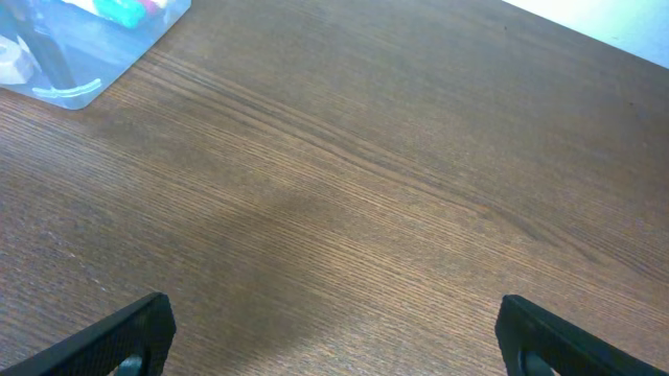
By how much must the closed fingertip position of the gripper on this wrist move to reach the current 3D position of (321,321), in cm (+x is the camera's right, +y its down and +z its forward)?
(-0.6, 4.2, 9.9)

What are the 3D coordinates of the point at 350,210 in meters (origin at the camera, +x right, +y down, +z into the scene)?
(0.014, 0.017, 0.240)

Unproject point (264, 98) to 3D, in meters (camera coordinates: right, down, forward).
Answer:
(-0.055, -0.073, 0.281)

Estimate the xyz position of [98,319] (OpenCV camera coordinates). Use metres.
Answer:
(-0.117, 0.067, 0.169)

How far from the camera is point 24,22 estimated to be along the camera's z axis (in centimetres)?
18.5

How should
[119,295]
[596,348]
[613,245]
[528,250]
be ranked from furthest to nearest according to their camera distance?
[613,245]
[528,250]
[119,295]
[596,348]

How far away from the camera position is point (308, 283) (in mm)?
204

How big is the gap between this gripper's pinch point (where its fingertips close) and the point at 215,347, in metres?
0.110

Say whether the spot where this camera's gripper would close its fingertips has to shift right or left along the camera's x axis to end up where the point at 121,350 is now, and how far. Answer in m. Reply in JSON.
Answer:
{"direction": "left", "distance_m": 0.045}

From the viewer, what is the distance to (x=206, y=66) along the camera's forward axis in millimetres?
286

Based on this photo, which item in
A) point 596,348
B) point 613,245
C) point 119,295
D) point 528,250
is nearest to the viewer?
point 596,348

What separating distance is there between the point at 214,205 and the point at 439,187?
171mm

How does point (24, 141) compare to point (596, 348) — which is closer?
point (596, 348)

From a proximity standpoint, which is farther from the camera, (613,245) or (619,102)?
(619,102)

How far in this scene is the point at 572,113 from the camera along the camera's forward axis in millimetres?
382

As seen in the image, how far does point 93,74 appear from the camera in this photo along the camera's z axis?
0.833ft

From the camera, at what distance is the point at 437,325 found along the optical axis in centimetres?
20.8

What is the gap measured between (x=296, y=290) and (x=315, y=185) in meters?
0.077

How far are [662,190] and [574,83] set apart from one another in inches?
6.35

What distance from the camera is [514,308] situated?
0.086 m

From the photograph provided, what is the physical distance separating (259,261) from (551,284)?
20.9 centimetres

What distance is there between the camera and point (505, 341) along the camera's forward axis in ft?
0.298

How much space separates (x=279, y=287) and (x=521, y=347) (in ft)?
0.460

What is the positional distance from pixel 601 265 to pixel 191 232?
0.306 metres

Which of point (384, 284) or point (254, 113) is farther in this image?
point (254, 113)

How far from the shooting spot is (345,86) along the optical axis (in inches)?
12.35

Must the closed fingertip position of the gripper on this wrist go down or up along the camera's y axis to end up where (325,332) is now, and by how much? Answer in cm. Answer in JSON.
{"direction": "down", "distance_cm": 4.8}
